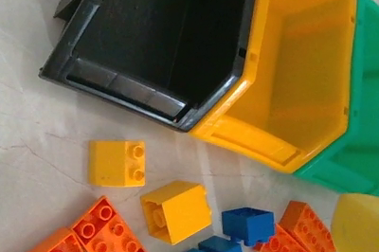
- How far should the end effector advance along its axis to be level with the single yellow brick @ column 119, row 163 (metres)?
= 0.138
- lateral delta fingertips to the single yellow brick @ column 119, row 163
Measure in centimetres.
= left 1.7
